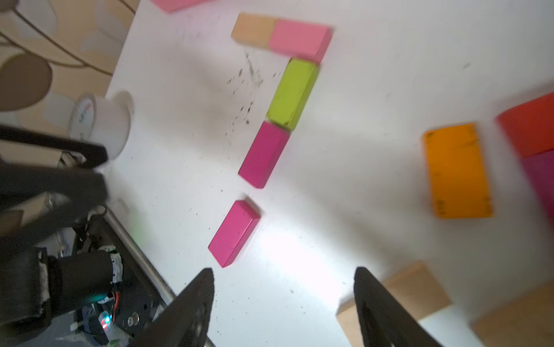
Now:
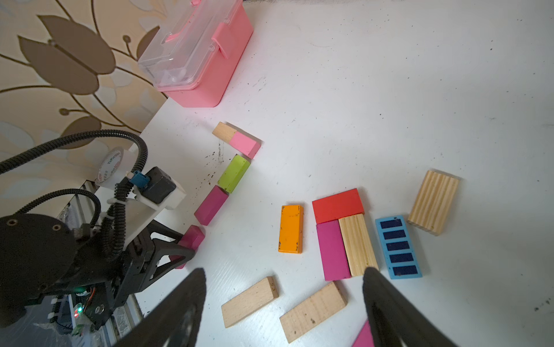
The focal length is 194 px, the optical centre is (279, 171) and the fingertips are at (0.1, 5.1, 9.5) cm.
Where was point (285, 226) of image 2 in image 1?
[444, 169]
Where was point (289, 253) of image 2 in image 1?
[470, 218]
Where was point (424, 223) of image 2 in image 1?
out of view
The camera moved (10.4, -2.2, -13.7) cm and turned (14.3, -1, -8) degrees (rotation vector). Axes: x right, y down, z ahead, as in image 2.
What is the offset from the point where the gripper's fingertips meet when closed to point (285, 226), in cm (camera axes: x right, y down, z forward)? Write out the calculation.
In image 1: (444, 169)
Lens distortion: small
With the camera's turn undone = (444, 169) rotated by (-14.3, 1, 8) degrees = (453, 244)
Disparity in x = 453 − 285 = 168 px
Pixels from centre = 453 − 279 = 174 px
Depth = (focal length × move right − pixels from centre × move ahead) / disparity = (194 × 10.4 − 174 × (-13.7)) / 168 = (2017.6 − (-2383.8)) / 168 = 4401.4 / 168 = 26.2 cm
Right of the camera ≈ 0.7 cm
Down from the camera ≈ 7.0 cm
From the fingertips = (right, down, depth) − fingertips = (0.7, 7.0, 26.2) − (0.1, 5.1, 9.5) = (0.6, 1.9, 16.7) cm
Between the fingers? no
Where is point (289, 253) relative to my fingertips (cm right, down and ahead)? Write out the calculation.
In image 1: (470, 218)
Lens distortion: small
With the camera's turn undone = (470, 218) rotated by (-14.3, 1, 8) degrees = (487, 307)
Disparity in x = 487 − 289 = 198 px
Pixels from centre = 487 − 279 = 208 px
Depth = (focal length × move right − pixels from centre × move ahead) / disparity = (194 × 10.4 − 208 × (-13.7)) / 198 = (2017.6 − (-2849.6)) / 198 = 4867.2 / 198 = 24.6 cm
Right of the camera ≈ 1.3 cm
Down from the camera ≈ 9.7 cm
From the fingertips = (right, down, depth) − fingertips = (1.3, 9.7, 24.6) − (0.1, 5.1, 9.5) = (1.2, 4.6, 15.1) cm
Between the fingers? no
